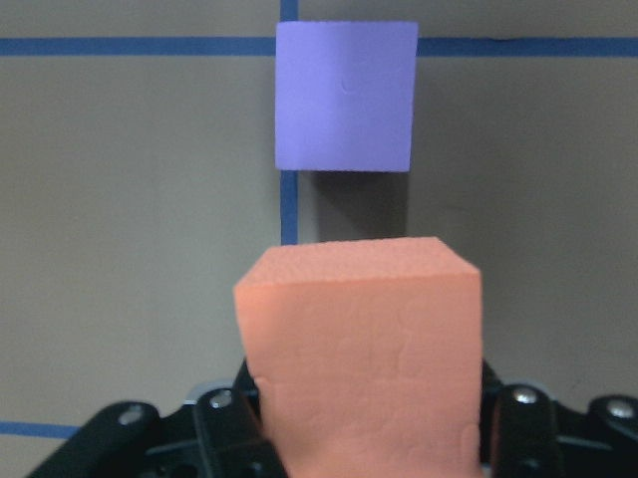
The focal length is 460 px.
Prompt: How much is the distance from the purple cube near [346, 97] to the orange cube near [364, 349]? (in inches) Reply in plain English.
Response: The distance of the purple cube near [346, 97] from the orange cube near [364, 349] is about 5.0 in.

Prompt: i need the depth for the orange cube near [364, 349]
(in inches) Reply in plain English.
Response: The z-distance from the camera to the orange cube near [364, 349] is 4.6 in.

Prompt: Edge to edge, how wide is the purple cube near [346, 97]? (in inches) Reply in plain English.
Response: Edge to edge, the purple cube near [346, 97] spans 2.4 in.

